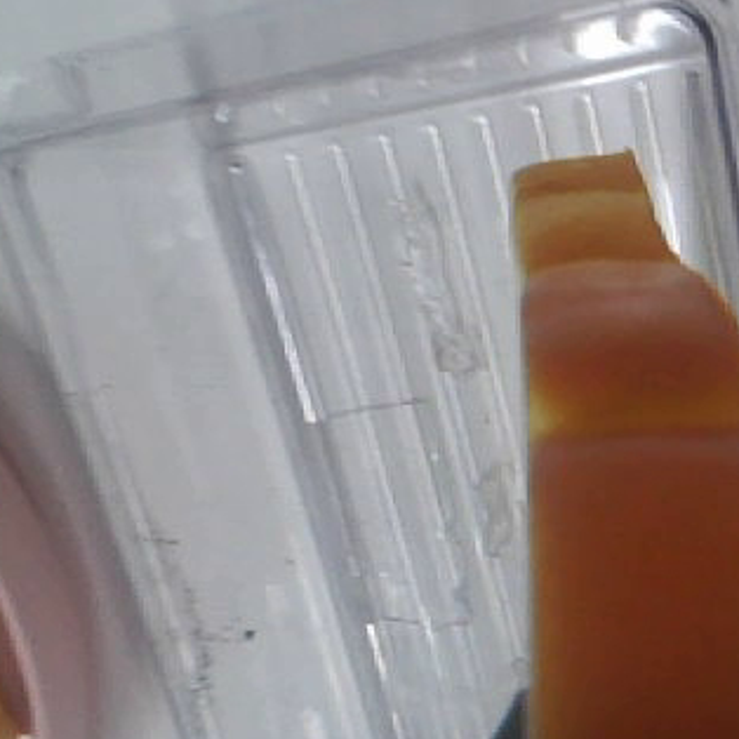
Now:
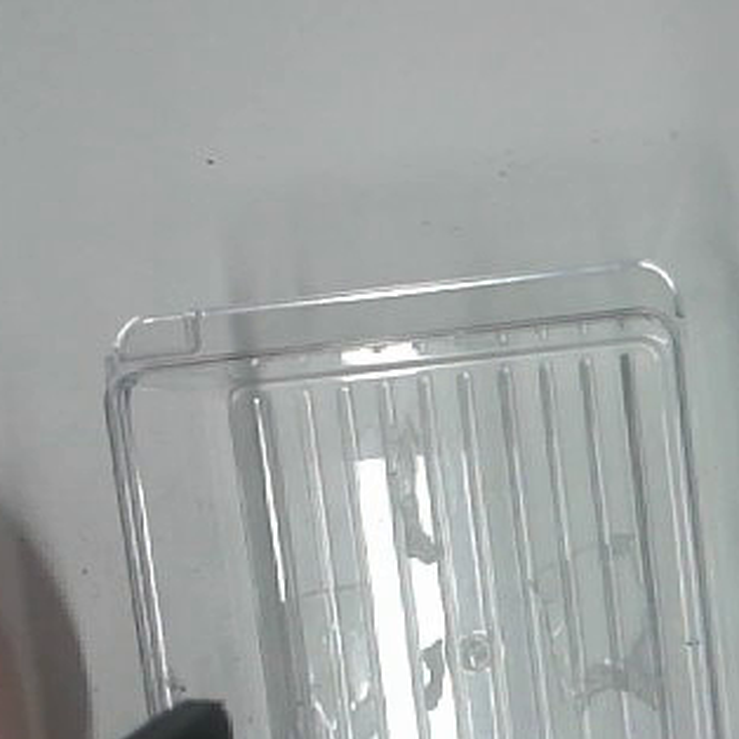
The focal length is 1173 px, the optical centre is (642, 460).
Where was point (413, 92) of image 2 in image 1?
out of view
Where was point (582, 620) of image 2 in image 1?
hidden
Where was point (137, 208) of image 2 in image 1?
out of view
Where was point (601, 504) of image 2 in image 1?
hidden
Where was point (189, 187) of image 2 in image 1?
out of view
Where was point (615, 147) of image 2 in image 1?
out of view
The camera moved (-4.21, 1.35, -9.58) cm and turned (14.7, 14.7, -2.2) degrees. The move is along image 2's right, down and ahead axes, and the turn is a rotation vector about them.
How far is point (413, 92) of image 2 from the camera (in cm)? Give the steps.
Match in image 1: out of view, so can't triangulate
Depth ≈ 32.0 cm
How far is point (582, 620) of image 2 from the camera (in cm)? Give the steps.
Match in image 1: hidden, so can't triangulate
Depth ≈ 32.9 cm
